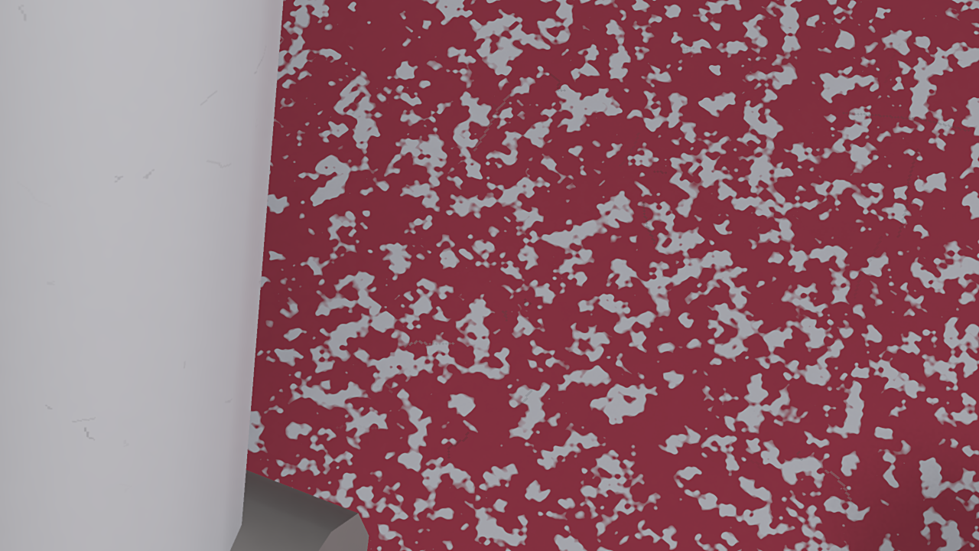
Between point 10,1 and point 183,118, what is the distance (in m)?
0.040

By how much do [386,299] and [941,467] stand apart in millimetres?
152

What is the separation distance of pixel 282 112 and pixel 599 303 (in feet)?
0.339

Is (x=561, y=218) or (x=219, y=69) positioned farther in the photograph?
(x=561, y=218)

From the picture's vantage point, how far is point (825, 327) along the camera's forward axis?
3.409ft

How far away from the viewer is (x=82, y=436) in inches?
26.70

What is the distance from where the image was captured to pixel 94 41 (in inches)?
23.80

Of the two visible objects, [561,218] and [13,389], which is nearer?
[13,389]

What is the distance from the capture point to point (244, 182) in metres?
0.654

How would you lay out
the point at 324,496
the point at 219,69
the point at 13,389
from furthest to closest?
the point at 324,496 → the point at 13,389 → the point at 219,69

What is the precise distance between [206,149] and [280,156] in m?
0.427

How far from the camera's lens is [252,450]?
1019mm

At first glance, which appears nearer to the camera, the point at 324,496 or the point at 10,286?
the point at 10,286

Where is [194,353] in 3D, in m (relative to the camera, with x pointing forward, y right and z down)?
(0.675, -0.050, 0.013)

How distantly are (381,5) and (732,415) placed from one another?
0.514 feet

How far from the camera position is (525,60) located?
3.539 ft

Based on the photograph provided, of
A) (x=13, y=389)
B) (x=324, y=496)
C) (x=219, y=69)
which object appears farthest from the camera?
(x=324, y=496)

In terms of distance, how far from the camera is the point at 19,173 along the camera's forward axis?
628mm

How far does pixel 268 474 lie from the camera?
101.6 cm

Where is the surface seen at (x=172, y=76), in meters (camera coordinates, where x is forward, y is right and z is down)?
(0.617, -0.050, -0.031)

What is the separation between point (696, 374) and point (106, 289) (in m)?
0.401

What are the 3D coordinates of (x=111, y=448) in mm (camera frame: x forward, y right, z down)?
(682, -65, 30)

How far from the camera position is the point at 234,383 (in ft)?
2.284
